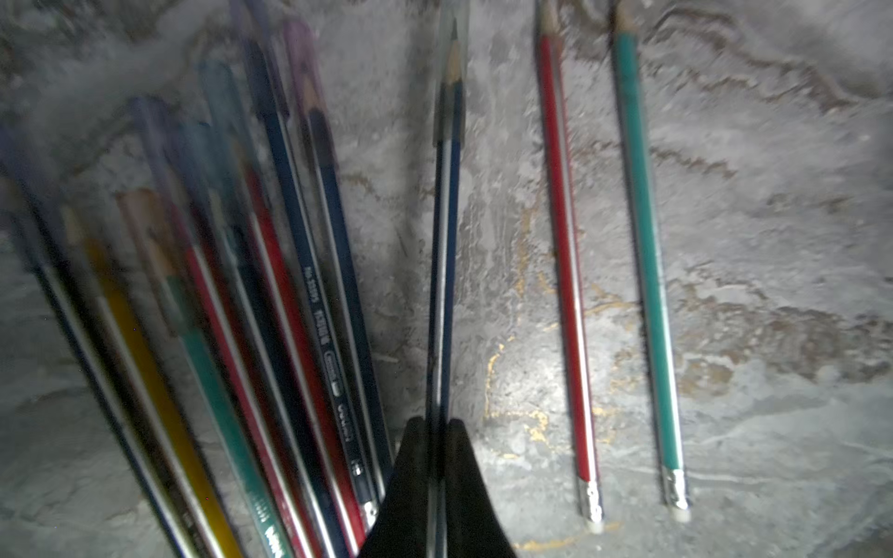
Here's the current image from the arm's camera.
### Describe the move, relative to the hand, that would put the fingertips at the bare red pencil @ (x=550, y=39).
4.0cm to the right / 10.5cm up / 7.4cm forward

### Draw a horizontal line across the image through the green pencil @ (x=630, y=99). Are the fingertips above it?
No

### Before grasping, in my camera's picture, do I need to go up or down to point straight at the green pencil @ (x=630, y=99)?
Up

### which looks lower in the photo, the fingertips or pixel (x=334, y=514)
Pixel (x=334, y=514)

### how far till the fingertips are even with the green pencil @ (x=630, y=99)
6.6cm

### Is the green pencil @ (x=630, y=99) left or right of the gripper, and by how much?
7.0cm to the right

